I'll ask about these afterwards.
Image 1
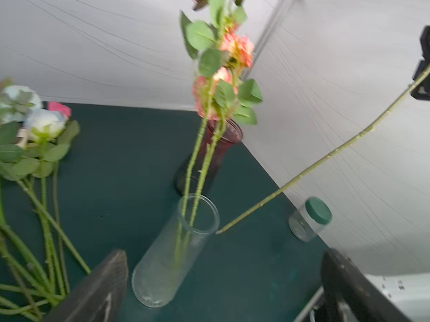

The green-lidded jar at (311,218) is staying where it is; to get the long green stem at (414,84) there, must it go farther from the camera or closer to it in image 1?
farther
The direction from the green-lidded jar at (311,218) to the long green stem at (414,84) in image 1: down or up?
up
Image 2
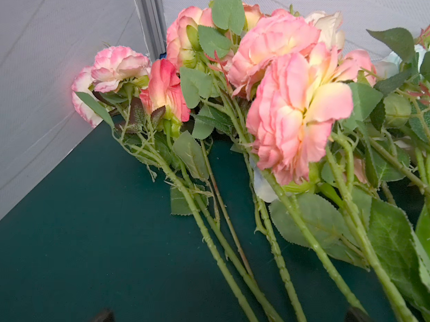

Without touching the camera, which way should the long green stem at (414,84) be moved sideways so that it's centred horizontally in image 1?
left
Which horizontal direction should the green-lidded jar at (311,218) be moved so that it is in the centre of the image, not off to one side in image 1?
left
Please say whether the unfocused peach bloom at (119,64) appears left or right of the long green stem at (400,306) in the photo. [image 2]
left
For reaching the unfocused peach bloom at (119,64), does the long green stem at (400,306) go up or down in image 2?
up
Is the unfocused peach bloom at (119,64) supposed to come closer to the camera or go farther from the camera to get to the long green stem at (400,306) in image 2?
closer
